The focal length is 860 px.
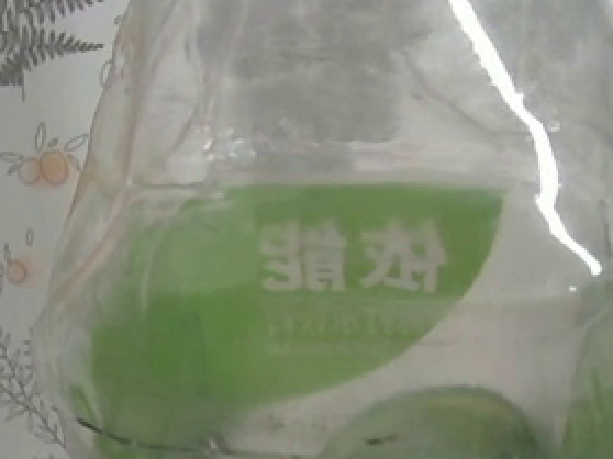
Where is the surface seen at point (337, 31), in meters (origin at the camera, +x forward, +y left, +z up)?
(0.320, -0.012, 0.071)

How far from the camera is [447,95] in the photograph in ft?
1.006

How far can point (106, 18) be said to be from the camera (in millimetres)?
337

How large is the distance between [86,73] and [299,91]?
3.27 inches

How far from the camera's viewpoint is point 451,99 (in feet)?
1.006

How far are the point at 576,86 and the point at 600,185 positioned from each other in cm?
3.6

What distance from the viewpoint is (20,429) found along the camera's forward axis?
33.6cm

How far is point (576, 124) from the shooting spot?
305 millimetres

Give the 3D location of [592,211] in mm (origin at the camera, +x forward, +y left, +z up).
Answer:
(305, -102, 6)

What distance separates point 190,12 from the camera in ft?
1.115

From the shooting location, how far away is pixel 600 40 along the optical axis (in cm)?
30.8

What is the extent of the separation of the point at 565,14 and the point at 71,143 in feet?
0.619

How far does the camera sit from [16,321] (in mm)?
338

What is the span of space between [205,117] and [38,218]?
76 millimetres

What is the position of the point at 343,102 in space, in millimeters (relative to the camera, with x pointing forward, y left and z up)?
(313, -14, 45)

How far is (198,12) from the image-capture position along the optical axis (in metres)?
0.339
